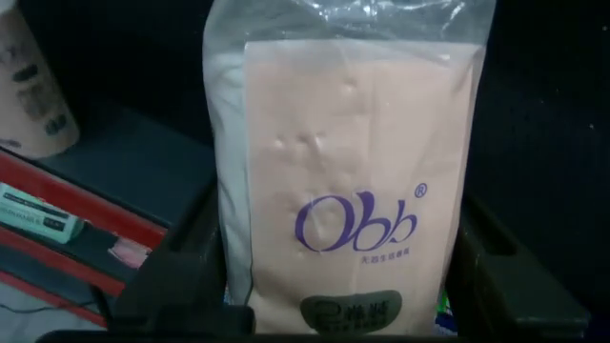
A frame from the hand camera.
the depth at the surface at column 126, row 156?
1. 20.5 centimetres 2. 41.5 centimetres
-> 2
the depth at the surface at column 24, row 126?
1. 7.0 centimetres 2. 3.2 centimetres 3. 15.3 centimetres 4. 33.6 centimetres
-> 4
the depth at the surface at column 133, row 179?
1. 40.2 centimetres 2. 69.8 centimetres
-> 1
